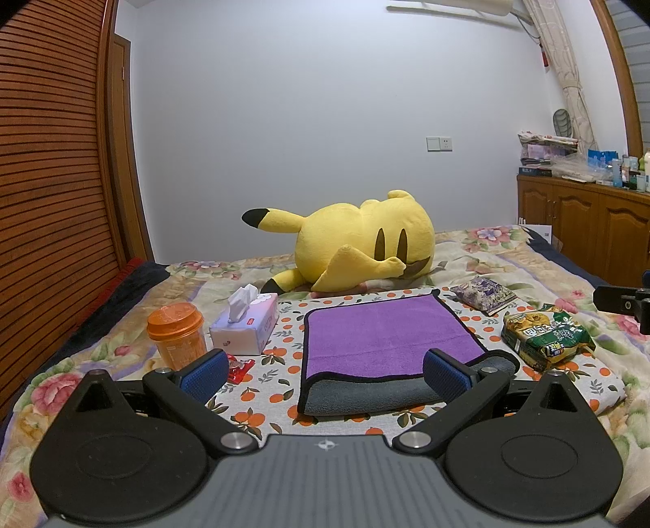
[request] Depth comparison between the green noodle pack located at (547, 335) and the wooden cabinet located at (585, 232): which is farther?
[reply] The wooden cabinet.
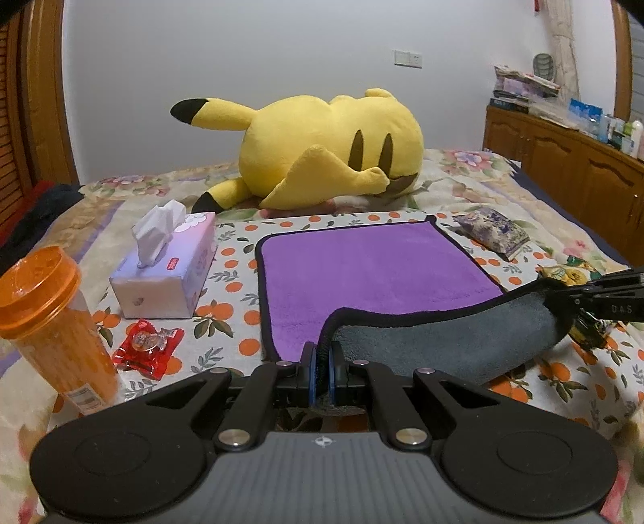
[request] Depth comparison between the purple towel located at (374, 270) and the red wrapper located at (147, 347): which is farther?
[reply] The purple towel.
